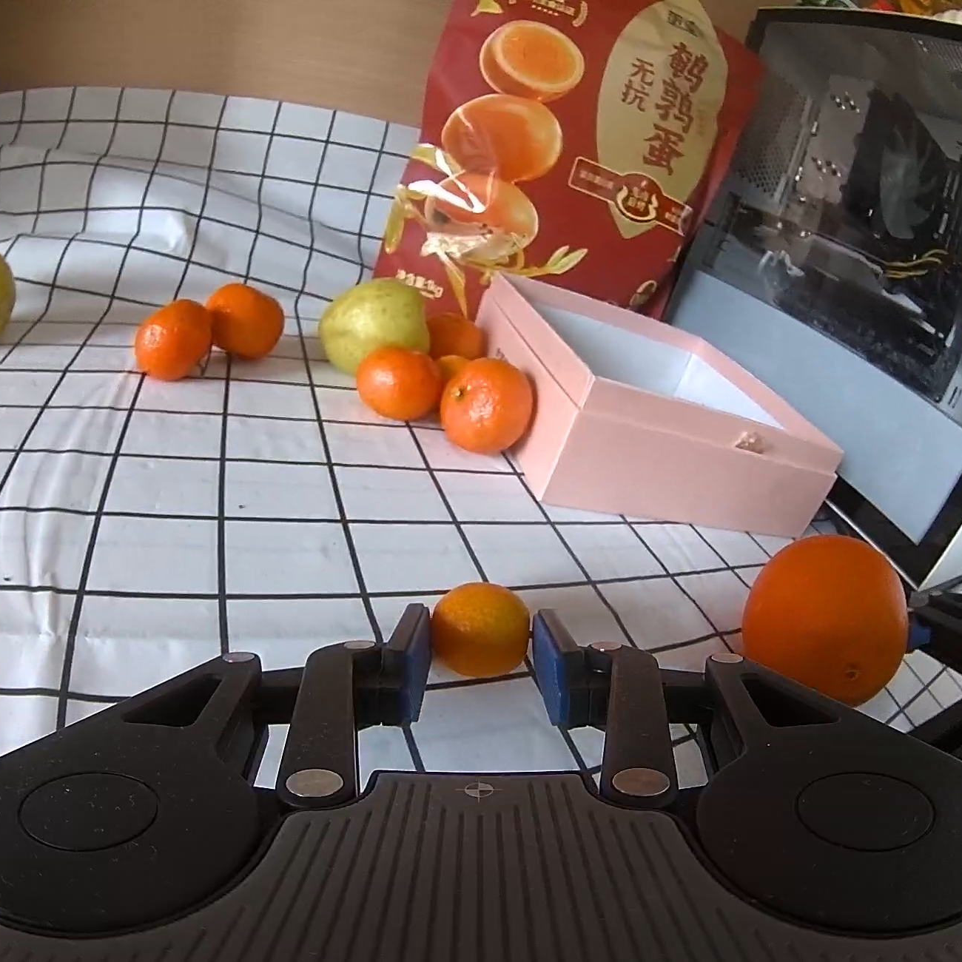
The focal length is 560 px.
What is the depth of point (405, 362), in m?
0.272
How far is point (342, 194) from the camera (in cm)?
41.7
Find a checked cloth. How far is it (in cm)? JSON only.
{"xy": [179, 518], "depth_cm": 17.9}
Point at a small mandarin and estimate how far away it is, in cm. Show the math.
Location: (481, 628)
Edges: (478, 678), (482, 582)
Span in pixels = √((482 − 478)² + (678 − 582)²) = 96 px
Physical span ≈ 2.5 cm
Depth = focal length × physical span / span in pixels = 560 × 2.5 / 96 = 14.6 cm
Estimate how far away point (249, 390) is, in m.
0.271
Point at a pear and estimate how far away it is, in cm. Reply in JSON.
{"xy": [374, 326], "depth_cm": 28.8}
